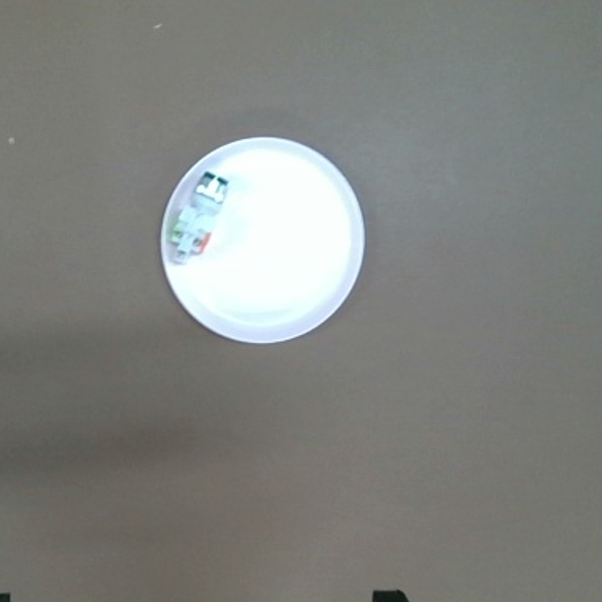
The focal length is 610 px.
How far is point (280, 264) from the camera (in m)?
0.576
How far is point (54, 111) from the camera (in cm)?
55.4
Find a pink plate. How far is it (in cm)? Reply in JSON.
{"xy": [269, 261], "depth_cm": 57.6}
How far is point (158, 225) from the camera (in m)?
0.574
